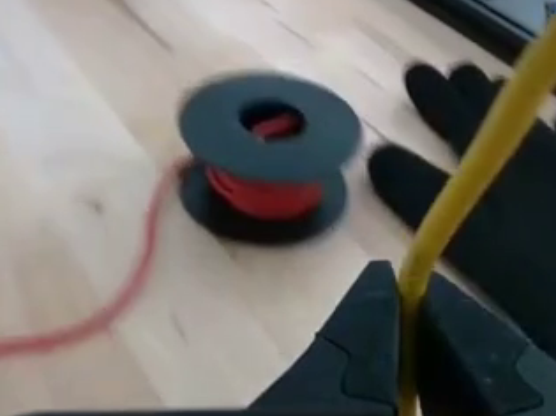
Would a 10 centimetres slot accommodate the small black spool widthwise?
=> yes
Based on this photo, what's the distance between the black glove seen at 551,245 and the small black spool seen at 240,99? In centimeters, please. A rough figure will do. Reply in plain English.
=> They're about 13 centimetres apart.
